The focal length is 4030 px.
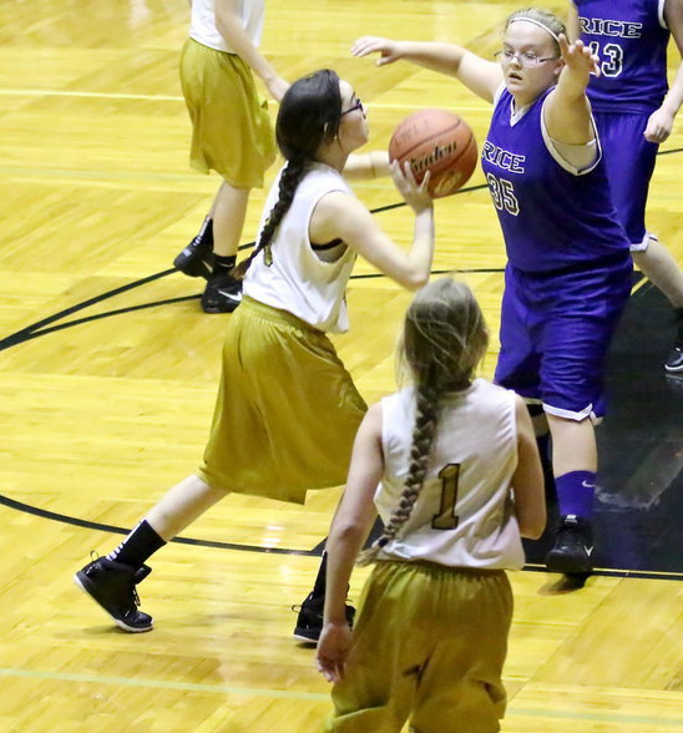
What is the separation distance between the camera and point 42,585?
10849 mm

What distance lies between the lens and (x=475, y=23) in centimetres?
2354

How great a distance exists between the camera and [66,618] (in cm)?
1049

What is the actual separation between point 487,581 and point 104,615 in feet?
10.2

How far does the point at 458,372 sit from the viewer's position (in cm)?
745

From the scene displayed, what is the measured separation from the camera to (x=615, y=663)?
983 centimetres

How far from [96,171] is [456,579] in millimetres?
11273

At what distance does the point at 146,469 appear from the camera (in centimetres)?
1237

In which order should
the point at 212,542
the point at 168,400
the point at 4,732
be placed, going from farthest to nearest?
the point at 168,400 → the point at 212,542 → the point at 4,732

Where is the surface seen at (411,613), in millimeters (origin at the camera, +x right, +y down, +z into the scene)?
(130, 458, 7475)

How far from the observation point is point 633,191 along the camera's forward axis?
13223 millimetres

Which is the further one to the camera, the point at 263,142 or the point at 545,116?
the point at 263,142

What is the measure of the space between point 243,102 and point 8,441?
9.08ft

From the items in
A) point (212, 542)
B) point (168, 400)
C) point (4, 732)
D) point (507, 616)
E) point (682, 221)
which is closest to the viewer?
point (507, 616)

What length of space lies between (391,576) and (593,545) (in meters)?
3.67

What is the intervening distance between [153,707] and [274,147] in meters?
6.07

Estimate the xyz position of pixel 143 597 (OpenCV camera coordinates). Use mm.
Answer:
(-525, 615, 10738)

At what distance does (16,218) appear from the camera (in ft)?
56.8

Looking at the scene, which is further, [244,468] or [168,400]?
[168,400]

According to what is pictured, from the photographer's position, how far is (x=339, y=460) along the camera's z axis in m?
9.69

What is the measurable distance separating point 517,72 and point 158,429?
275 cm

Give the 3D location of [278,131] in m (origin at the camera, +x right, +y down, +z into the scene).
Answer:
(-0.15, -0.55, 9.51)

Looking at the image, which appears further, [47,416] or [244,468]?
[47,416]
